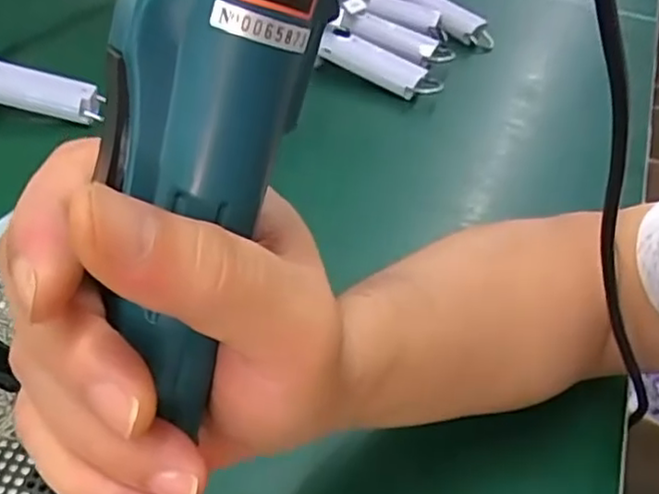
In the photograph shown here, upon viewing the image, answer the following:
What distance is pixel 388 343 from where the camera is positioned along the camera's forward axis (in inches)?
9.54

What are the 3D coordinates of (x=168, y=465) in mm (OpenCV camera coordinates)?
(-39, 53, 159)

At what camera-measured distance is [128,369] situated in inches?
5.93

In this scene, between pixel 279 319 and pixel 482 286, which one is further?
pixel 482 286

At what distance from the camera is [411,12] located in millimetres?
832

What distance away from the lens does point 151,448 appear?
15.8 cm

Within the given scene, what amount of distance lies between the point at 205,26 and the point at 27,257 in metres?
0.060

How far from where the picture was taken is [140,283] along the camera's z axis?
0.133 meters

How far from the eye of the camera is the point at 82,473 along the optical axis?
0.163 meters

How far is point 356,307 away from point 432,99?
50.1cm

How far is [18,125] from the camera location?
2.066ft

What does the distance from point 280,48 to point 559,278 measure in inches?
8.94

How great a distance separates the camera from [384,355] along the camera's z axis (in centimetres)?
23.8

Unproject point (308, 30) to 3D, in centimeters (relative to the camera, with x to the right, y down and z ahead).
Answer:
(-0.5, -4.6, 14.7)

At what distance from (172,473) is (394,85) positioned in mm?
612

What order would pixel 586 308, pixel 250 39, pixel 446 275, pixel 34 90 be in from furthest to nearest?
1. pixel 34 90
2. pixel 586 308
3. pixel 446 275
4. pixel 250 39

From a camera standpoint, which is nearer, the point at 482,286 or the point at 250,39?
the point at 250,39

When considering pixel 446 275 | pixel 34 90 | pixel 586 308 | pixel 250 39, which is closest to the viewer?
pixel 250 39

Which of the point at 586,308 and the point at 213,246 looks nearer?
the point at 213,246

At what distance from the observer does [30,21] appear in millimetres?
960

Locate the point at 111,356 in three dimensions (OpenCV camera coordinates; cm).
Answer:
(-5.0, 2.5, 15.0)

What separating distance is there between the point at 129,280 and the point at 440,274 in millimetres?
186

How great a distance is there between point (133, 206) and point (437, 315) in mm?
164
